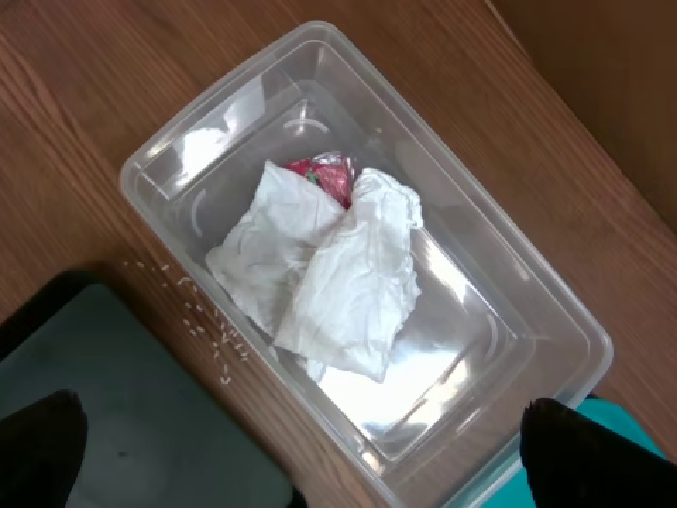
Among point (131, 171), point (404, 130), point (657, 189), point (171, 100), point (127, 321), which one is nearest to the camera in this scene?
point (131, 171)

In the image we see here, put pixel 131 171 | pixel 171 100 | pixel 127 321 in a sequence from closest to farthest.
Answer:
pixel 131 171 < pixel 127 321 < pixel 171 100

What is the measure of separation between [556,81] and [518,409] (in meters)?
0.312

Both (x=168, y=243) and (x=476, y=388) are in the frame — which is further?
(x=476, y=388)

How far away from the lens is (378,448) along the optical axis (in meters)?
0.393

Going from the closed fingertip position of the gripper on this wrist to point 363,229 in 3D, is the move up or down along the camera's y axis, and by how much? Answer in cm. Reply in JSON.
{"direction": "up", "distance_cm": 5.3}

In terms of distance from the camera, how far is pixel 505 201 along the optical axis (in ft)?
1.435

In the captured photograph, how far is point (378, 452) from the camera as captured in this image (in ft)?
1.288

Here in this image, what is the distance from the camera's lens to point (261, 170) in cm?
39.7

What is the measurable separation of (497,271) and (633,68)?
19.9cm

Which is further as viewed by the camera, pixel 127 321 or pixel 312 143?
pixel 312 143

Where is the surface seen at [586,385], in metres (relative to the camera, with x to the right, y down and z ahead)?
(0.166, 0.089, 0.318)

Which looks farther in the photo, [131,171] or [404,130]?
[404,130]

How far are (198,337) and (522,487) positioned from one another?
0.309 metres

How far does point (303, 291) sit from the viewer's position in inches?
13.26

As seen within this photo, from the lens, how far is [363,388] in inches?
15.55

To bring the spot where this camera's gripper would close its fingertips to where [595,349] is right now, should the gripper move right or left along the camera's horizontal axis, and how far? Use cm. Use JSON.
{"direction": "right", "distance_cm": 18.3}

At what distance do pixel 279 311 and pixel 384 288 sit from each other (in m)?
0.081

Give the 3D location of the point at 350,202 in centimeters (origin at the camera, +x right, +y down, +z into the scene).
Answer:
(0.9, -4.3, 38.7)

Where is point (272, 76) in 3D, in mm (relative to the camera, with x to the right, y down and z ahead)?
(-48, -129, 330)

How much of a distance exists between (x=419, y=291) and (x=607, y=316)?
19.3cm

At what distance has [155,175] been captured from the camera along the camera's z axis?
314 millimetres

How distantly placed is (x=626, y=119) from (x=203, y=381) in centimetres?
43.6

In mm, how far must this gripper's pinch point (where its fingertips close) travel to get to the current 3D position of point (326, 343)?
246

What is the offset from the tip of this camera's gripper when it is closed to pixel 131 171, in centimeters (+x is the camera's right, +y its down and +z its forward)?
(-12.5, -8.7, 18.9)

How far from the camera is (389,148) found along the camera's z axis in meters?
0.390

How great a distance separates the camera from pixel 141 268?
1.244 ft
